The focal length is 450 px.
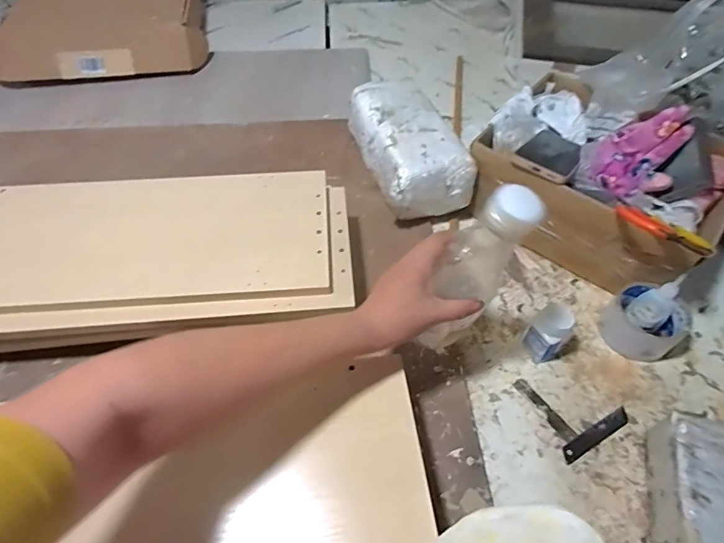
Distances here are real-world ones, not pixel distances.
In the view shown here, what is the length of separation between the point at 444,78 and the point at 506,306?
1.874 feet

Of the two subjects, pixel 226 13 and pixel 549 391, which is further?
pixel 226 13

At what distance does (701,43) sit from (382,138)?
488mm

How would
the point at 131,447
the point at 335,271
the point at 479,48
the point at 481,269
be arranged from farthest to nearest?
the point at 479,48
the point at 335,271
the point at 481,269
the point at 131,447

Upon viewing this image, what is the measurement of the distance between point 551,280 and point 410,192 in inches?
9.35

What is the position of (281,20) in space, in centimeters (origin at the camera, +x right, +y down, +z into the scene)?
(-20.3, -63.4, 113.2)

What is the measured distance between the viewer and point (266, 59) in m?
0.98

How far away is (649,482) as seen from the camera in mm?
457

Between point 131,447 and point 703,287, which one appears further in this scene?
point 703,287

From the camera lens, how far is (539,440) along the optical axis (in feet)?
1.64

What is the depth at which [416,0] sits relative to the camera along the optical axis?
46.32 inches

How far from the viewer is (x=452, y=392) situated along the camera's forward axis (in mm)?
520

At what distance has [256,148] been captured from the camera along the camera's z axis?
799 millimetres

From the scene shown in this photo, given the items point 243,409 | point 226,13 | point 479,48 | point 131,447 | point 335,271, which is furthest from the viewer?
point 226,13

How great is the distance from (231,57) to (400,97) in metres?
0.51

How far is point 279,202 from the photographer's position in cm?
59.1

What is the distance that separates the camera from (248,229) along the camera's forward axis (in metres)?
0.58

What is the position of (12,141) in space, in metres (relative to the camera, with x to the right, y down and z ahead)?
(-0.658, -0.244, 0.843)

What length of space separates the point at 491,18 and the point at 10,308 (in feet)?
3.71

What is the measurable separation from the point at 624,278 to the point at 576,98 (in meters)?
0.31

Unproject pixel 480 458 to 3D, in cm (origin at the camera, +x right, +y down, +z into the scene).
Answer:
(12.5, 19.7, 47.3)

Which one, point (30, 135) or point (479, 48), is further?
point (479, 48)

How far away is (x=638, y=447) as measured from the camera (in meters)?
0.49
